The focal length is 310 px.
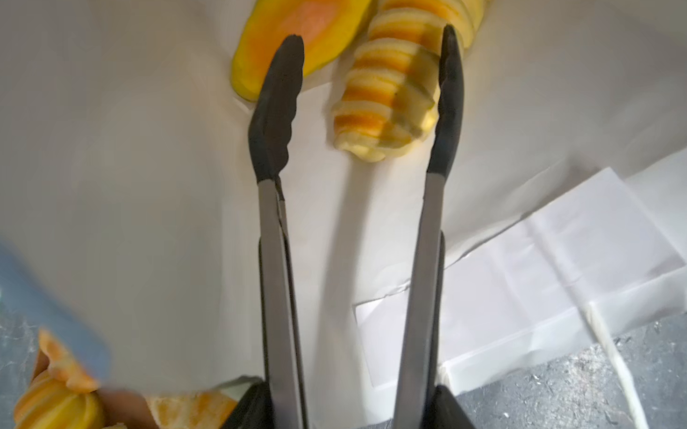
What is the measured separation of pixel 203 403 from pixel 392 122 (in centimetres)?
23.4

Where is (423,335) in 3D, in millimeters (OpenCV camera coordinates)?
(22, 31, 85)

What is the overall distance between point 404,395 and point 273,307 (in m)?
0.04

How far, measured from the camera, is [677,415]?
183mm

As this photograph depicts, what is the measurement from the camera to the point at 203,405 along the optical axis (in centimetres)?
23.4

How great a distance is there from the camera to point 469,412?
21.8 cm

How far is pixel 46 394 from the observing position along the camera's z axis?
0.30 meters

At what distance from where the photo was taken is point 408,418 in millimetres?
76

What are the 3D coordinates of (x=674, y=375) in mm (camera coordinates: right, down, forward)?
(202, 93, 185)

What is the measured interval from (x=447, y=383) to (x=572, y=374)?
0.309 ft

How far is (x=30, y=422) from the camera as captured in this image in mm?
283

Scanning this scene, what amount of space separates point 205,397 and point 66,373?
17.1 centimetres

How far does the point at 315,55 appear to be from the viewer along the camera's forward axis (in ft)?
0.74

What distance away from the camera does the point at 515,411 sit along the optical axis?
0.21 m

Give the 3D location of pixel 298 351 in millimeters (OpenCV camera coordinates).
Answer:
(-13, 37, 89)

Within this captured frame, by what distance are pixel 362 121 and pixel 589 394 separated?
219 millimetres

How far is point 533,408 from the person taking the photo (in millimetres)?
206

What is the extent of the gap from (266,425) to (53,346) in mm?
354
